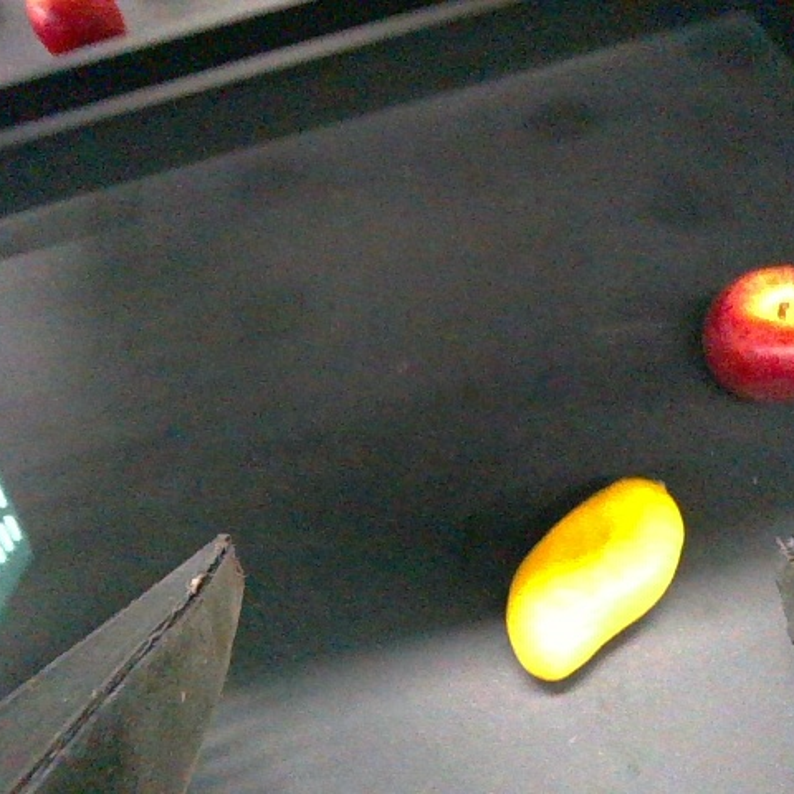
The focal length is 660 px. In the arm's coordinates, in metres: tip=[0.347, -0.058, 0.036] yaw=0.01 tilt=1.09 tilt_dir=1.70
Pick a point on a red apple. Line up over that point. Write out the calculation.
Red apple: pixel (776, 330)
Spot straight below the gripper: (565, 738)
Offset right in the picture ~ 0.139 m
Offset up in the picture ~ 0.207 m
Picture right, in the arm's axes = (cos(yaw), sin(yaw)) = (cos(0.01), sin(0.01)) = (1.000, 0.010)
Picture up, in the arm's axes = (-sin(yaw), cos(yaw)) = (-0.010, 1.000)
Move = offset right * picture right + offset up * picture up = 0.139 * (1.000, 0.010) + 0.207 * (-0.010, 1.000) = (0.137, 0.208) m
New position = tip + move = (0.347, -0.058) + (0.137, 0.208) = (0.484, 0.150) m
Length of the move = sqrt(0.137**2 + 0.208**2) = 0.249 m
Lined up before moving (within 0.02 m)? 0.249 >= 0.02, so no
